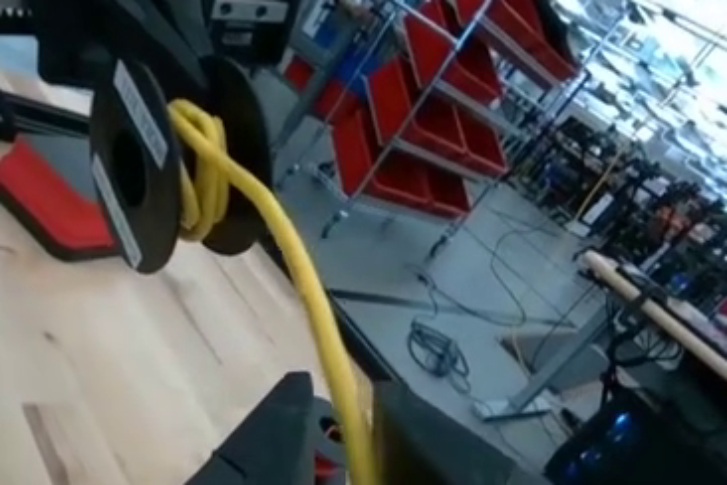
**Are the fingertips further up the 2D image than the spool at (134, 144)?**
no

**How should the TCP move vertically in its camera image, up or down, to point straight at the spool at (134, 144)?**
up

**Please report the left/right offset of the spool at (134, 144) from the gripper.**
left 58 mm

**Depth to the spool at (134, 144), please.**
~201 mm

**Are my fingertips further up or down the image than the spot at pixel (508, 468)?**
up

